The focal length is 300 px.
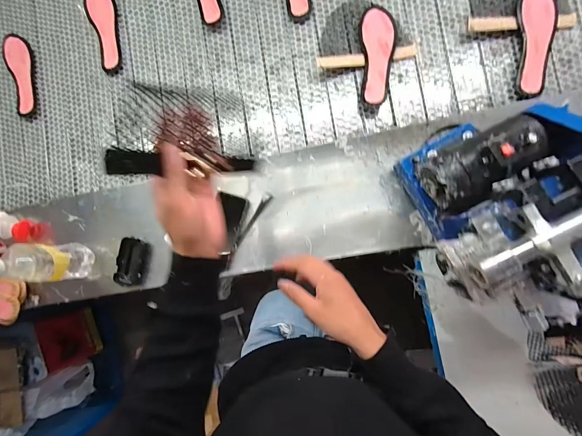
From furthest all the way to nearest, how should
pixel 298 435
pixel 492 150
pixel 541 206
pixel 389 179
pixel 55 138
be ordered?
pixel 55 138
pixel 389 179
pixel 492 150
pixel 541 206
pixel 298 435

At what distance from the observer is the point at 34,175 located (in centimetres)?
73.7

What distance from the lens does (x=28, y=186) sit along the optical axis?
2.397ft

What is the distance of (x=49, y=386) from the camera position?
42.86 inches

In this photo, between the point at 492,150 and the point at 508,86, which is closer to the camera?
the point at 492,150

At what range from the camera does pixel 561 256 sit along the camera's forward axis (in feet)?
1.302

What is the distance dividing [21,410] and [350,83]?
157.4cm

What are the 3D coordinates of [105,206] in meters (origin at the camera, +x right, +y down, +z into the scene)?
(-0.449, -0.028, 0.698)

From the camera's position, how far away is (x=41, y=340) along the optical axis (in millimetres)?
1054

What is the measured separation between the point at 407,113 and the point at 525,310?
44.9cm

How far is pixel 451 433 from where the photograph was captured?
317 millimetres

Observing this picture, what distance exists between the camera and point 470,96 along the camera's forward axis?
68.9cm

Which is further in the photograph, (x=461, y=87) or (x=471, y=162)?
(x=461, y=87)

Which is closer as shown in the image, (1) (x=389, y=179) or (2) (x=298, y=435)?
(2) (x=298, y=435)

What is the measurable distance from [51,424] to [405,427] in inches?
60.52

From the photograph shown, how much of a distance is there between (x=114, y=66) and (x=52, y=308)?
0.912 m

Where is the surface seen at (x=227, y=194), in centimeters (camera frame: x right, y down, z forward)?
(-14.0, -4.9, 64.4)

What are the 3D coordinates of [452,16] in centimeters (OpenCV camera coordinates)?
(34.5, -43.4, 70.5)

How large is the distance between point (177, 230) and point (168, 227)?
0.010 metres

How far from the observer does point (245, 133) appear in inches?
28.09

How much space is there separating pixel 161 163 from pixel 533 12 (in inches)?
32.00

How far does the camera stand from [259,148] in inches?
27.89

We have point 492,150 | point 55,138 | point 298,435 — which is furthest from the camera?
point 55,138
